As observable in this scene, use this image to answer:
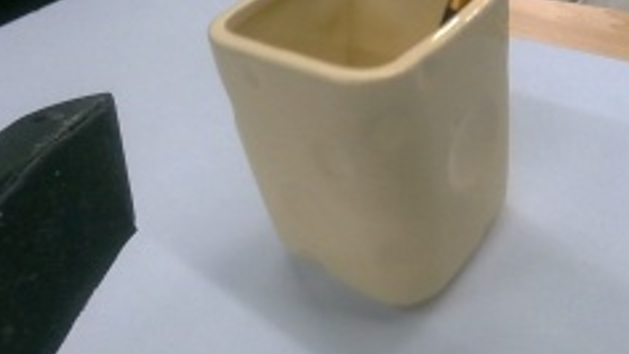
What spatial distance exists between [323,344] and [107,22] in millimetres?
399

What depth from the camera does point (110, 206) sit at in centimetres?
8.9

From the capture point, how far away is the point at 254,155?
217 mm

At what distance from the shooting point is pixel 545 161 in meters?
0.27

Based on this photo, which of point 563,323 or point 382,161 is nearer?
point 382,161

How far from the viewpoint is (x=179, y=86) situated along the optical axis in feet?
1.32

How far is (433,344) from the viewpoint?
0.21m

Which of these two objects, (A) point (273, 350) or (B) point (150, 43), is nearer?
(A) point (273, 350)

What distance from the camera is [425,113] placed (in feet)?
0.56

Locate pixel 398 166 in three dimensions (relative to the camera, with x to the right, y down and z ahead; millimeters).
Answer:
(26, -3, 178)

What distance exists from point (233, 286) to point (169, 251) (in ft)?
0.14

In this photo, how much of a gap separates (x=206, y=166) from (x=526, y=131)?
17.3 centimetres

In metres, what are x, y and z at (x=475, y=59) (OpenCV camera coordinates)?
(0.052, -0.038, 0.180)

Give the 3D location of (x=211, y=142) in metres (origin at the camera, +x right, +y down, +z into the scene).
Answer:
(-0.058, -0.021, 0.342)

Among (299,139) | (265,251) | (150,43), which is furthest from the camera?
(150,43)

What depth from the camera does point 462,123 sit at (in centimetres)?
18.8

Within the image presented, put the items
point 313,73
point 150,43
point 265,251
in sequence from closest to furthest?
point 313,73, point 265,251, point 150,43

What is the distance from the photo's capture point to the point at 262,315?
0.791 feet

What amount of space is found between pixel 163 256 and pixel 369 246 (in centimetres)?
11.6

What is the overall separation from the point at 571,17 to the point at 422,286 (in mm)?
296

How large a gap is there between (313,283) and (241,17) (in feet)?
0.37

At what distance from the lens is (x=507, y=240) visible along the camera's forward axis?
0.793 feet

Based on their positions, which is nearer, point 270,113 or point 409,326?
point 270,113
